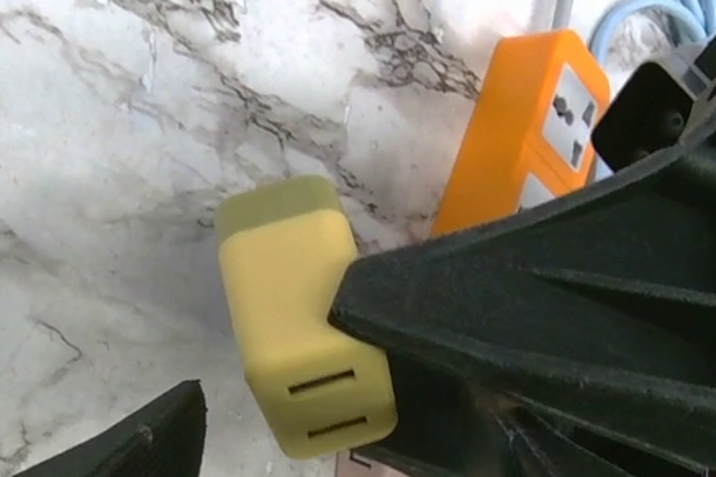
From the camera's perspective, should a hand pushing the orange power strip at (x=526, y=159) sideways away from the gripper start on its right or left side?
left
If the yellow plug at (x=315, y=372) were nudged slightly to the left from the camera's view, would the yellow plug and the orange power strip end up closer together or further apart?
further apart
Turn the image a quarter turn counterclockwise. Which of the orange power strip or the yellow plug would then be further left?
the orange power strip
